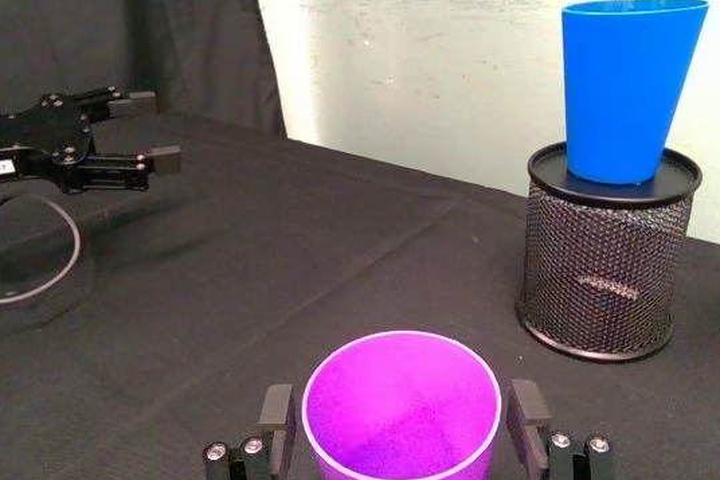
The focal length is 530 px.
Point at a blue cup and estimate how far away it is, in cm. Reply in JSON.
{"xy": [627, 47], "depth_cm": 22.1}
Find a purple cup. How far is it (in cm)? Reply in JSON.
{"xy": [400, 408], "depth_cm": 17.2}
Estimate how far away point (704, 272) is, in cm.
34.7
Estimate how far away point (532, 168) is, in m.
0.280
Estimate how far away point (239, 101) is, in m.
0.964
